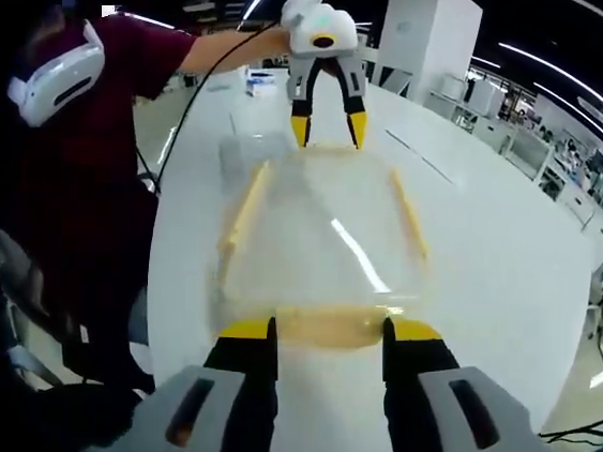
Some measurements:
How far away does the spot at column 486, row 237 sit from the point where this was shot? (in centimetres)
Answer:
30.5 centimetres
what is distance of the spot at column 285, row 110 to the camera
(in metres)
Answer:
0.670 metres
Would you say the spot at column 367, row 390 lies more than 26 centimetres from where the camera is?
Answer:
no
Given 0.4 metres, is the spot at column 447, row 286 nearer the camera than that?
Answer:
yes
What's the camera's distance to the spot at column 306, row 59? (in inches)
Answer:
9.2 inches
